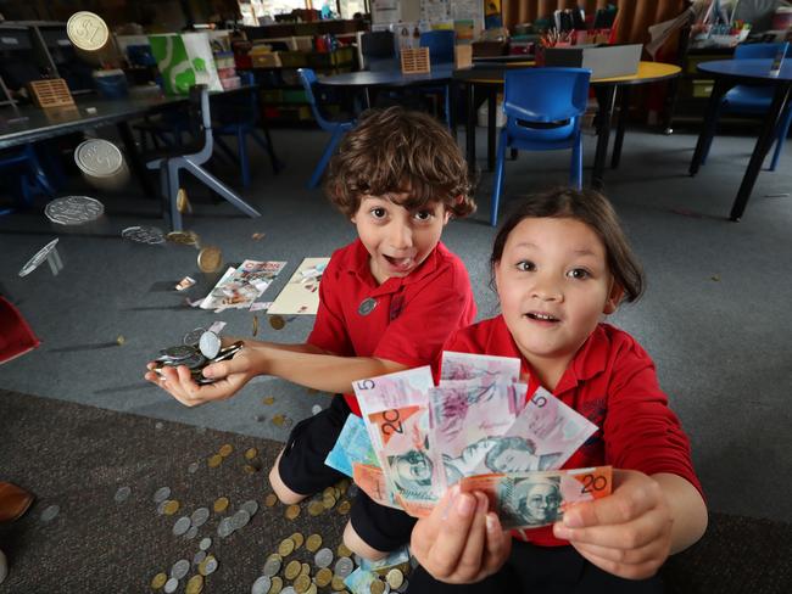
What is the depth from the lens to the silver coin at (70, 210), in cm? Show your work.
Edge pixels: (44, 210), (104, 210)
True size across the view ≈ 20.1 cm
Size in pixels = 104 - 44 = 60 px
Focal length ≈ 440 px
Distance from the camera = focal length · true size / size in pixels = 440 · 20.1 / 60 = 147.4 cm
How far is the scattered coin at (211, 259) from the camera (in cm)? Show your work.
Edge pixels: (210, 246), (210, 273)
True size across the view ≈ 15.0 cm
Size in pixels = 273 - 246 = 27 px
Distance from the camera = focal length · true size / size in pixels = 440 · 15.0 / 27 = 244.4 cm
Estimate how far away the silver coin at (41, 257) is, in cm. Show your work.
Edge pixels: (19, 276), (58, 240)
True size across the view ≈ 22.1 cm
Size in pixels = √((58 - 19)² + (276 - 240)²) = 53 px
Distance from the camera = focal length · true size / size in pixels = 440 · 22.1 / 53 = 183.5 cm
